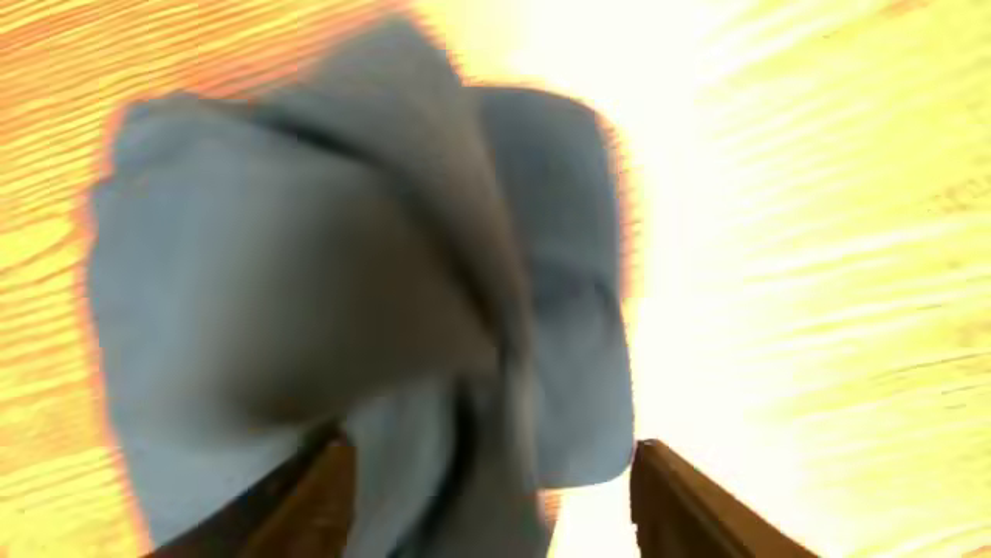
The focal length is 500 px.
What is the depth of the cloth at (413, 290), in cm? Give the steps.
Real size ≈ 27.1 cm
Edges: (94, 316), (617, 274)
Size in the image = √((617 - 94)² + (316 - 274)²) = 525 px
Distance = focal length × real size / size in the image = 500 × 27.1 / 525 = 25.8 cm
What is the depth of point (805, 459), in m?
0.26
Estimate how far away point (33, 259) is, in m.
0.26
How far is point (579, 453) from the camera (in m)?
0.26
